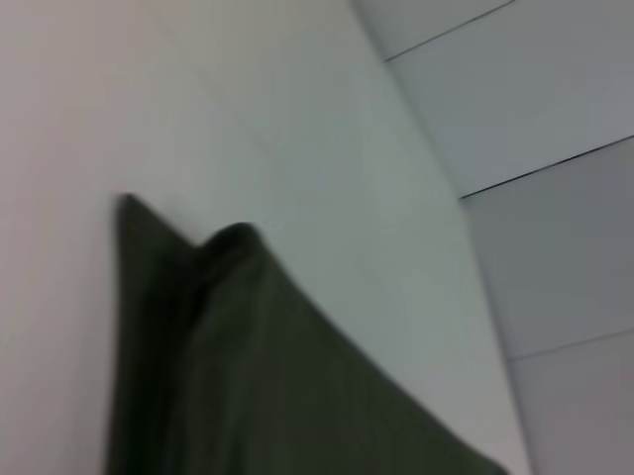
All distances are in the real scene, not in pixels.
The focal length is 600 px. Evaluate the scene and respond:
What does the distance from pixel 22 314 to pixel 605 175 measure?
3.883ft

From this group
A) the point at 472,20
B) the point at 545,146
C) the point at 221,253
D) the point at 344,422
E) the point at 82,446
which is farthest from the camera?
the point at 545,146

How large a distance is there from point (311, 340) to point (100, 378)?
19.5cm

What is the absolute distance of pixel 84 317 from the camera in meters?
0.222

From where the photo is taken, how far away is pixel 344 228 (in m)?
0.560

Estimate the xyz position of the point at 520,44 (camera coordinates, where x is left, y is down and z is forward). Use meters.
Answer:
(-0.359, -0.338, 1.040)

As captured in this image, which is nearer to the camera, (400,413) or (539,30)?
(400,413)

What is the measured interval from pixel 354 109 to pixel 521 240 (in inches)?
22.32

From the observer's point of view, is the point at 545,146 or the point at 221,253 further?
the point at 545,146

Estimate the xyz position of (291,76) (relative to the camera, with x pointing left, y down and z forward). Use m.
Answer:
(0.018, -0.158, 0.579)

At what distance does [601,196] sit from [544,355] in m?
0.337

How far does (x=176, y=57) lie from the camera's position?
0.369 metres

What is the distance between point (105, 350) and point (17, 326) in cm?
3.8

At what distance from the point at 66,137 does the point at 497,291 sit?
102.3cm

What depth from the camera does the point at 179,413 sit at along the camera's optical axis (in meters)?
0.248

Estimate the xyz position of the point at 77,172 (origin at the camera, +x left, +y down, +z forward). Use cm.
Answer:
(9.5, -2.8, 24.7)

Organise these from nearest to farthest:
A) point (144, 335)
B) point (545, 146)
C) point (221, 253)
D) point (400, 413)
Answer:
point (144, 335), point (221, 253), point (400, 413), point (545, 146)

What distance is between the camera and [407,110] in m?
1.146

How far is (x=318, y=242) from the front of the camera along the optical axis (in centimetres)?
48.3

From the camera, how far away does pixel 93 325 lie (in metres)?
0.225

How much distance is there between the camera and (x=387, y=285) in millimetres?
631

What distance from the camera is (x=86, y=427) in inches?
8.12

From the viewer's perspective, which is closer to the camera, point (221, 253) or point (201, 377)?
point (201, 377)
